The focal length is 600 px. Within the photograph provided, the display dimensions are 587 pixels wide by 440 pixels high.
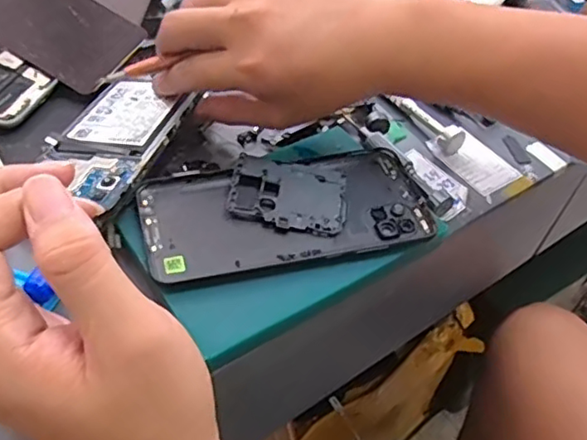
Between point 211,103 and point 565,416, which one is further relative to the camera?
point 565,416

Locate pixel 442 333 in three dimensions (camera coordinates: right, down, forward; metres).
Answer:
(0.204, 0.156, 0.831)

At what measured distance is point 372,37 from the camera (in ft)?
1.101

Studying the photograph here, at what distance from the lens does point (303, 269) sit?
0.325 m

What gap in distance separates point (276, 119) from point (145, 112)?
8.8 cm

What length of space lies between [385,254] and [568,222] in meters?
0.338

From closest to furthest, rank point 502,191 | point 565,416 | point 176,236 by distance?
point 176,236, point 502,191, point 565,416

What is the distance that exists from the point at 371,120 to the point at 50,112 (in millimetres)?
221

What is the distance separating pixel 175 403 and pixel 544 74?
0.260 metres

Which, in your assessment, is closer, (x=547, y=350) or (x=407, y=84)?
(x=407, y=84)

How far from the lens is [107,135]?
37.0 centimetres

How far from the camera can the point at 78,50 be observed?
0.426 metres

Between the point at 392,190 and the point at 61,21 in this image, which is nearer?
the point at 392,190

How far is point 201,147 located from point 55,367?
22.7 centimetres

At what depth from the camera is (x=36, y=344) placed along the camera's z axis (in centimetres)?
20.1

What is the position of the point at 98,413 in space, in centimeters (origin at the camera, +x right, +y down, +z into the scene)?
(-6.6, 6.6, 20.2)

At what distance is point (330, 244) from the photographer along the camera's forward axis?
13.22 inches

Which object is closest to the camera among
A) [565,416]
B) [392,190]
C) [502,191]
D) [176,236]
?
[176,236]

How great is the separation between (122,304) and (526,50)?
0.837 ft

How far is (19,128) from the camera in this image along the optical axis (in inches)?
15.27

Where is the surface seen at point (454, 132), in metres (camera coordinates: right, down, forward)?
(0.112, -0.061, 0.419)

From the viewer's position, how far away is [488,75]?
13.49 inches

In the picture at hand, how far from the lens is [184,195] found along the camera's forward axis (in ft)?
1.139
